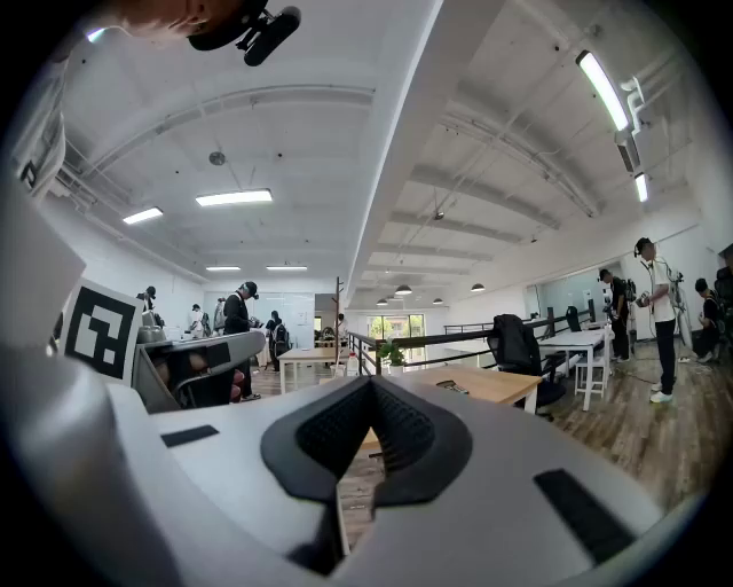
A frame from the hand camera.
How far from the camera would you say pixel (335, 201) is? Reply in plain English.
Pixel (335, 201) sits 342cm from the camera.

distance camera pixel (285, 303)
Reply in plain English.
Pixel (285, 303) sits 566cm from the camera.

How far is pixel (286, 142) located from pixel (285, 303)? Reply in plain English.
Going straight from pixel (286, 142) to pixel (285, 303) covers 485cm.

